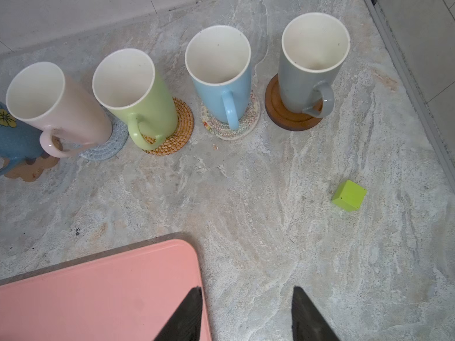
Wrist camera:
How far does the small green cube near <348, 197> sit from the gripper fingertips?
The separation between the fingertips and the small green cube near <348, 197> measures 0.233 m.
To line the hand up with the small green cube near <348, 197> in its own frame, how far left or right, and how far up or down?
The in-plane displacement from the gripper axis to the small green cube near <348, 197> amounts to 0.144 m to the right and 0.050 m down.
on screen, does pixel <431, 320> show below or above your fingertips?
In the picture, pixel <431, 320> is below the fingertips.
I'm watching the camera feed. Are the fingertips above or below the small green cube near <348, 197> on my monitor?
In the image, the fingertips are below the small green cube near <348, 197>.
